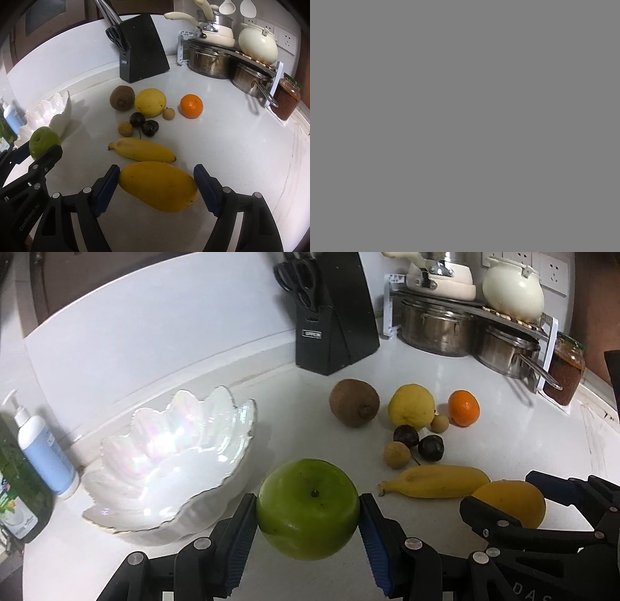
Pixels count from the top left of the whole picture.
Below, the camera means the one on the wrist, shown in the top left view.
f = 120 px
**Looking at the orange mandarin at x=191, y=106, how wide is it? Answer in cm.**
4.4

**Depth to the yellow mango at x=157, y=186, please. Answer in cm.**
8.6

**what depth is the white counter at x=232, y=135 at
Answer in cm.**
19.6

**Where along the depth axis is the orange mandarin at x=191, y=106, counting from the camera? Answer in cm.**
20.7

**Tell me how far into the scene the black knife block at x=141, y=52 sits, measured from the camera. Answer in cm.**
29.6

